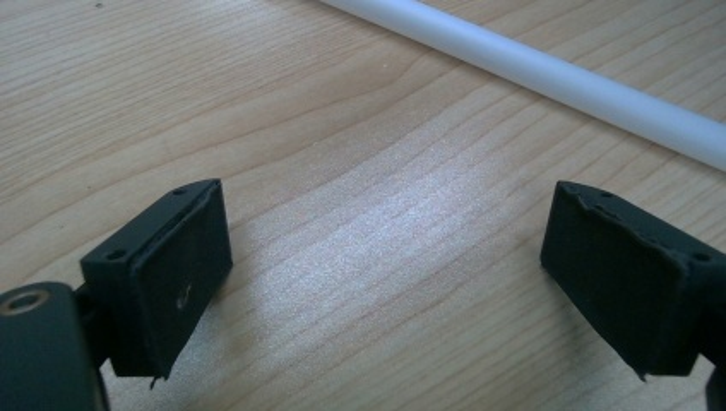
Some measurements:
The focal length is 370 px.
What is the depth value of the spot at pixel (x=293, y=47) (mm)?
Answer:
132
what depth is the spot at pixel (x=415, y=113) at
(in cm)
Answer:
12.1
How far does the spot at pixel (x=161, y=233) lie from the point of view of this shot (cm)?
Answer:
6.7
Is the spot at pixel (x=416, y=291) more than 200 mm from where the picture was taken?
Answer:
no
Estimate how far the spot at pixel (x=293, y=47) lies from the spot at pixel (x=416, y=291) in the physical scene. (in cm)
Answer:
9.5
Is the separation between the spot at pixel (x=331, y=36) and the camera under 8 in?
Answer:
yes
